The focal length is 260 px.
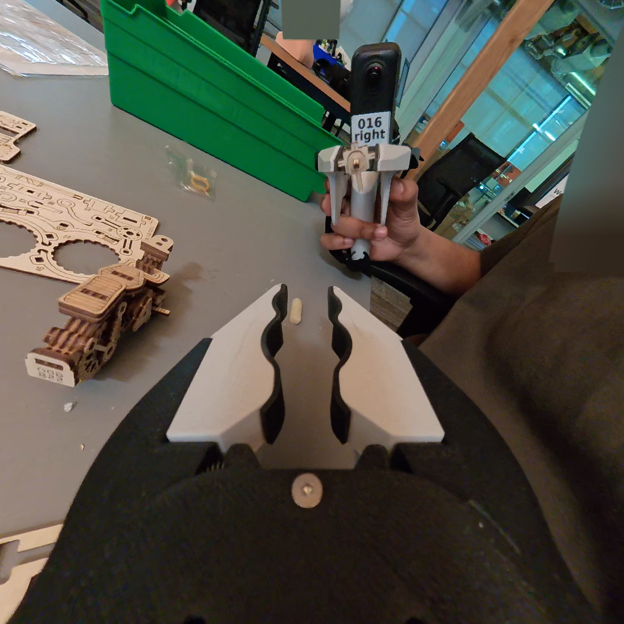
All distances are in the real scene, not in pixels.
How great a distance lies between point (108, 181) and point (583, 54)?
590.5 centimetres

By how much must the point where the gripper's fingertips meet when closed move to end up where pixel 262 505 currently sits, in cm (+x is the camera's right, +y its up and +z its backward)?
(-0.9, -5.0, 10.5)

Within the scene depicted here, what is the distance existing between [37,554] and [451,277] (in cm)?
43.2

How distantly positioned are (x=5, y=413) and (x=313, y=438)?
15.2 centimetres

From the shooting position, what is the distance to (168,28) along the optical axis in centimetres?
26.3

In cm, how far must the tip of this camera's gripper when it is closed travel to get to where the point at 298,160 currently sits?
29.5

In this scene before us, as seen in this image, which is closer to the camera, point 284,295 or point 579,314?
point 284,295

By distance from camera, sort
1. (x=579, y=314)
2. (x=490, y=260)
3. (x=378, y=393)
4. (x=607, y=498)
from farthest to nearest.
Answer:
(x=490, y=260) > (x=579, y=314) > (x=607, y=498) > (x=378, y=393)

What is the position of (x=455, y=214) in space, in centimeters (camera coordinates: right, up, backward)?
(207.7, 141.1, -378.1)

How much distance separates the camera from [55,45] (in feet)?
1.08

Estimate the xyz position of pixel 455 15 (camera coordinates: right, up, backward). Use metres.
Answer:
(2.243, 4.641, -4.101)

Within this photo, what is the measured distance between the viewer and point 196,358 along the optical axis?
3.37 inches

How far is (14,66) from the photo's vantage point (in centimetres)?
26.1

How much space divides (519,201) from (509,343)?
4203 mm

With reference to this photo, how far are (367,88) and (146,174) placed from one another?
0.23m

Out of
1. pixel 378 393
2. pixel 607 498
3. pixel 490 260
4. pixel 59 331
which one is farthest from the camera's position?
pixel 490 260

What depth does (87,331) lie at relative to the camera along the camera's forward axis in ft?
0.36

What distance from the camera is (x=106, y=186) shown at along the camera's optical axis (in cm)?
22.5

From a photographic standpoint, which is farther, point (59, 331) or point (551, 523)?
point (551, 523)

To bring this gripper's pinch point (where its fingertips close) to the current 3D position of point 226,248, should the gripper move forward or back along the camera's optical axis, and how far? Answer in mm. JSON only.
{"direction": "forward", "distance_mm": 101}

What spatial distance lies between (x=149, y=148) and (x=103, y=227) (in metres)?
0.16

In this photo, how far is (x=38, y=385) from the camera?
4.81 inches

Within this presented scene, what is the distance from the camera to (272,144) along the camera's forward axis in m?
0.35

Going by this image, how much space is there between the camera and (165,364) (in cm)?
15.7

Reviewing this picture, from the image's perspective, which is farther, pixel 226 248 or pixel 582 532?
pixel 226 248

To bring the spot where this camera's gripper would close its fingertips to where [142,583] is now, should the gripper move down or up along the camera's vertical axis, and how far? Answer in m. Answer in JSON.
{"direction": "down", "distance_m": 0.055}

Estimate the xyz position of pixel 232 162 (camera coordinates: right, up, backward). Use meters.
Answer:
(-0.112, 0.211, -0.368)
